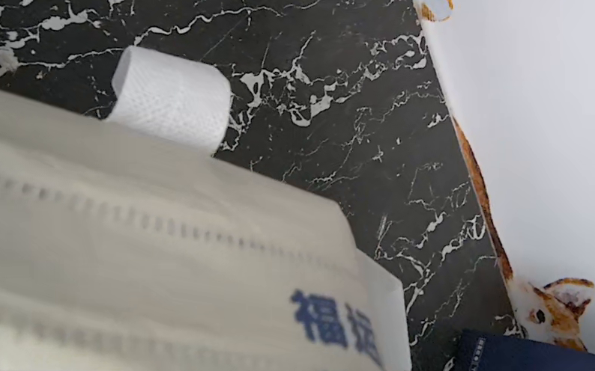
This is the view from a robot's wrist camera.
Q1. Depth comparison between point (x=273, y=45) and point (x=436, y=164): which is farther? Tell me briefly.
A1. Point (x=436, y=164) is the more distant one.

Q2. Depth comparison between point (x=410, y=117) and point (x=542, y=316): which is farther? Tell me briefly.
A2. Point (x=542, y=316) is the more distant one.

Q3. Depth comparison between point (x=430, y=249) and point (x=213, y=53): which is farther? Tell me briefly.
A3. Point (x=430, y=249) is the more distant one.

